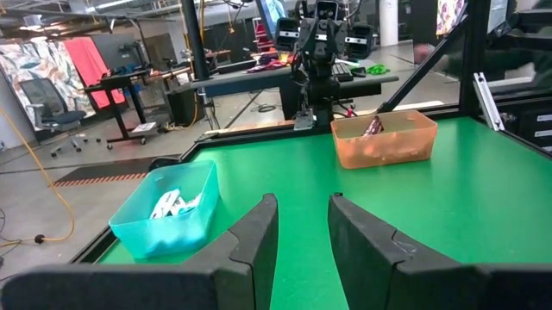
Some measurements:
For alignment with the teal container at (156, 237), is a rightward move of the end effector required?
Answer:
no
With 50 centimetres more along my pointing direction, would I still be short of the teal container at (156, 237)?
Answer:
no
